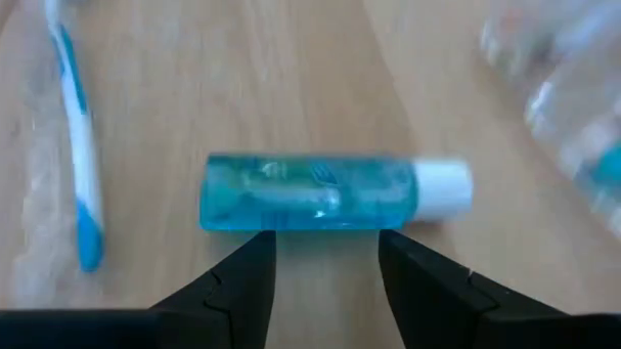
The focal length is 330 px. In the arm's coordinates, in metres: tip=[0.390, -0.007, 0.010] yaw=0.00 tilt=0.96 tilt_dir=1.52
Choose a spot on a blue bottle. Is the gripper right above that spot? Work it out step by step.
Blue bottle: at (309, 192)
Where the gripper would land: (327, 241)
Gap right in the picture ≈ -0.007 m
Gap up in the picture ≈ 0.010 m
Picture right, in the arm's axes = (cos(yaw), sin(yaw)) = (cos(0.00), sin(0.00)) = (1.000, 0.000)
Picture up, in the arm's axes = (-sin(yaw), cos(yaw)) = (0.000, 1.000)
Move = gap right × picture right + gap up × picture up = -0.007 × (1.000, 0.000) + 0.010 × (0.000, 1.000) = (-0.007, 0.010) m
Target = tip + move = (0.390, -0.007) + (-0.007, 0.010) = (0.383, 0.003) m
Distance to move = √((-0.007)² + 0.010²) = 0.012 m
Lined up (within 0.02 m)? 0.012 < 0.02, so yes
